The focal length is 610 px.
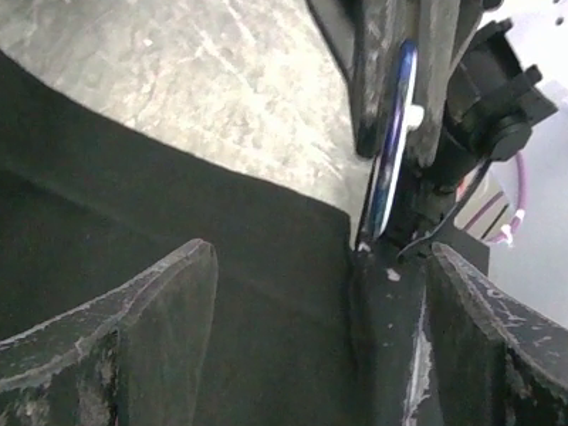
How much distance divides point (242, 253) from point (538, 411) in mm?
366

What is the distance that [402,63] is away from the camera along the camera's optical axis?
12.1 centimetres

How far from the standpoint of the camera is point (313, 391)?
0.394 metres

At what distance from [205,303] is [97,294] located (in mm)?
244

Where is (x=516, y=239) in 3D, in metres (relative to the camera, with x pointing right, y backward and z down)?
(0.222, -0.569, 0.025)

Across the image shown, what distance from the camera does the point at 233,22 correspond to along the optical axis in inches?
21.65

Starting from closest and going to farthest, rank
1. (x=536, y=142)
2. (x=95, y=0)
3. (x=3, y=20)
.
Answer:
1. (x=3, y=20)
2. (x=95, y=0)
3. (x=536, y=142)

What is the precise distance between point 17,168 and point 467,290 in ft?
1.115

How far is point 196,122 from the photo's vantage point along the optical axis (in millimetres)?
471

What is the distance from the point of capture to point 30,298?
13.79 inches

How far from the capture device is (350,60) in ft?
0.486

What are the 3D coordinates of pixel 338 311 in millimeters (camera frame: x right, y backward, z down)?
(40, -434, 69)

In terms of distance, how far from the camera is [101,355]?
0.085 meters

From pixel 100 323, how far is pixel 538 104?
0.418 m

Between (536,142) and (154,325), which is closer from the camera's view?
(154,325)

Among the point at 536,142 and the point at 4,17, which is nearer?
the point at 4,17

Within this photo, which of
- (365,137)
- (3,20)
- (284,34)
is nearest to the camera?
(365,137)

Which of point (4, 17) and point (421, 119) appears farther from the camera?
point (4, 17)

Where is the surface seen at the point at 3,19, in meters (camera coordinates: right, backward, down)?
(-0.196, -0.443, -0.137)

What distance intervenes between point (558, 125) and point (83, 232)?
58.0 centimetres

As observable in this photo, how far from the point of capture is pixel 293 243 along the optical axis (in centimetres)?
44.8

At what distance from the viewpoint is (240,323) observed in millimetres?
396

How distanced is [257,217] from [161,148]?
84 millimetres
